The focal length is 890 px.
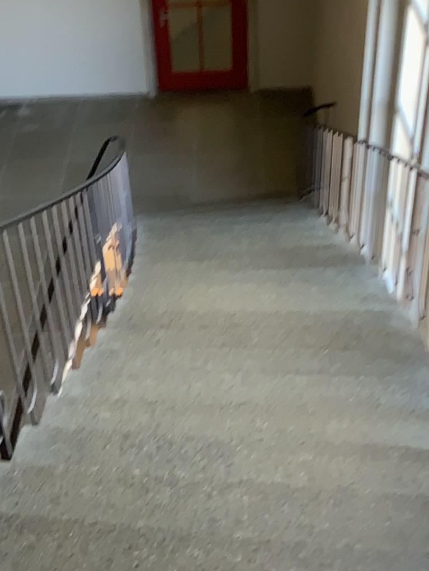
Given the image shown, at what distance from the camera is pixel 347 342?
419cm

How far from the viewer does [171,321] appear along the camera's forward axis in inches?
175

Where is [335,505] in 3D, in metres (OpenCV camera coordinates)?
(0.35, 0.64, 2.70)

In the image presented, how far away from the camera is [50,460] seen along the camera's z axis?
119 inches

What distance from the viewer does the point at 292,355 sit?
4029mm

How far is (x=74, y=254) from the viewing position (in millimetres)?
3996

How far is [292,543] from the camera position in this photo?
2490 mm

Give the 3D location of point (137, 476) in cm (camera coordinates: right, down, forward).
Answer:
(-24, 60, 288)

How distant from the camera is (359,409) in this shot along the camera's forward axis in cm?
346

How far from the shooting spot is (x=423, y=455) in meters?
3.08

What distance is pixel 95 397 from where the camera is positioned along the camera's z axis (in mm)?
3603

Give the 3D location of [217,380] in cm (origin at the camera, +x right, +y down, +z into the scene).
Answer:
(1, 39, 375)
